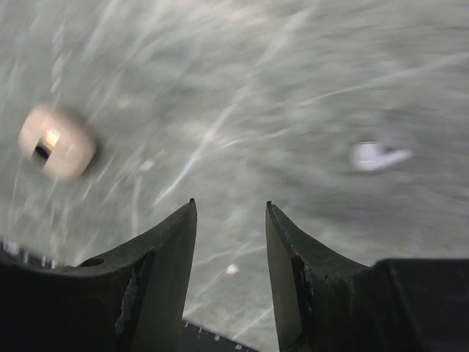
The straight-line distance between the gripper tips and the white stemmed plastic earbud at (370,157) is 0.10 metres.
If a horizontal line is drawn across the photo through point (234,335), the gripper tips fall above it.
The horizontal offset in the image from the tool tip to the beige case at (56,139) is 0.13 metres left.
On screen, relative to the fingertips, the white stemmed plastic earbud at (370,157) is higher.
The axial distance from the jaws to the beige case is 0.07 metres.
